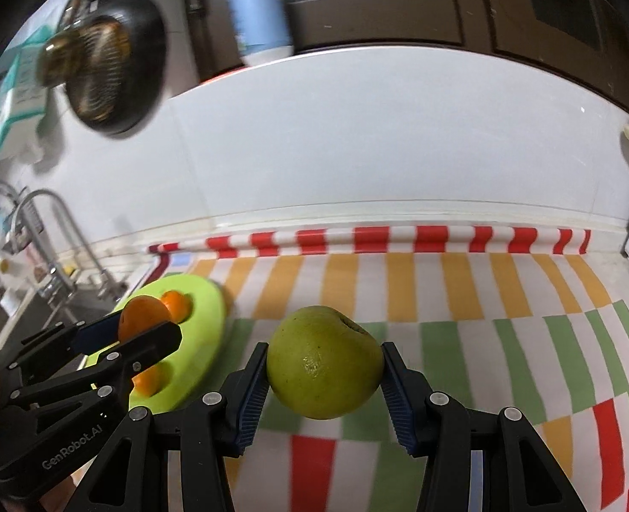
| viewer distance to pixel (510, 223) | 267 millimetres |
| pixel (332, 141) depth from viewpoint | 276 millimetres |
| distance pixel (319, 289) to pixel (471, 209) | 214 millimetres |
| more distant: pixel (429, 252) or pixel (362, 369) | Pixel (429, 252) |
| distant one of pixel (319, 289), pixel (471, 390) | Pixel (319, 289) |
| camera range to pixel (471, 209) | 284 millimetres |
